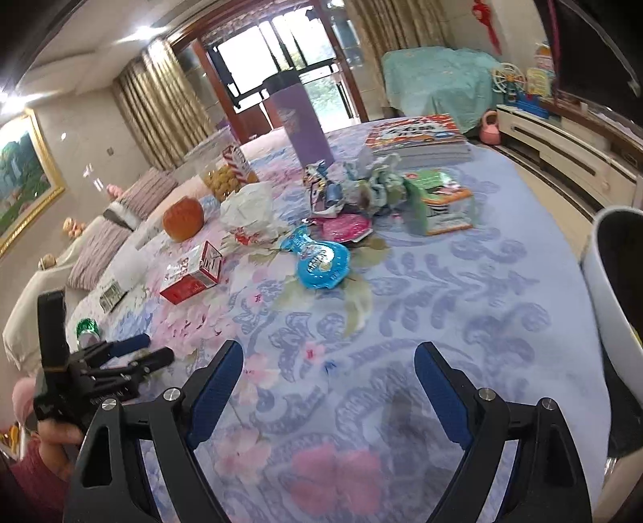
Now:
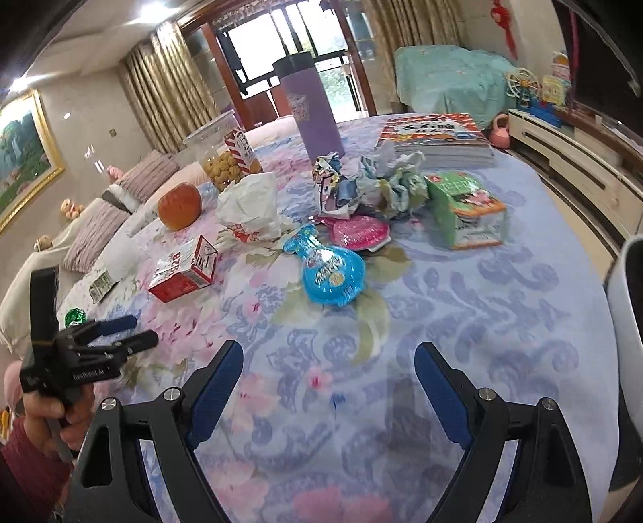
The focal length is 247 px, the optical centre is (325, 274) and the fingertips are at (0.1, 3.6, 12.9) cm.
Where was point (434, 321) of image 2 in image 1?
[410, 295]
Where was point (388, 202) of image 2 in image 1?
[368, 200]
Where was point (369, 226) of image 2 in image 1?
[353, 222]
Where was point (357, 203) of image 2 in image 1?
[343, 203]
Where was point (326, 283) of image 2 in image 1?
[316, 270]
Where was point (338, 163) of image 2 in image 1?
[325, 169]
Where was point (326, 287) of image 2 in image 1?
[317, 274]
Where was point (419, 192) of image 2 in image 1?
[395, 189]
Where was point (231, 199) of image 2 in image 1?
[232, 207]
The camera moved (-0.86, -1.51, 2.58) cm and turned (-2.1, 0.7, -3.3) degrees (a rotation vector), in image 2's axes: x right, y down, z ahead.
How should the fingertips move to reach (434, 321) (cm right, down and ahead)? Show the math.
Match in image 1: (410, 295)
Lens distortion: too large to triangulate
Depth ≈ 12.7 cm
Right of the camera ≈ 6.1 cm
Down from the camera ≈ 2.6 cm
Offset = (right, down, depth) - fingertips = (6.1, 2.6, 12.7) - (0.1, 3.6, 12.9) = (6.0, -1.0, -0.2) cm
Is that point where the fingertips would close? no
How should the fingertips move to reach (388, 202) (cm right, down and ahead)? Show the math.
Match in image 1: (368, 200)
Lens distortion: small
With the camera's turn undone = (368, 200) rotated by (2.1, -0.7, 3.3) degrees = (370, 193)
Shift in x = 370 - 388 = -18 px
Pixels from centre = 370 - 325 = 45 px
Depth = (focal length · move right - pixels from centre · move ahead) / shift = (247 · (-0.86) - 45 · 2.58) / (-18) = (-212.42 - 116.1) / (-18) = -328.52 / (-18) = 18.3 cm
Right of the camera ≈ 4.8 cm
Down from the camera ≈ -5.6 cm
Offset = (right, down, depth) - fingertips = (4.8, -5.6, 18.3) - (0.1, 3.6, 12.9) = (4.7, -9.2, 5.4) cm
Is that point where the fingertips would close? no
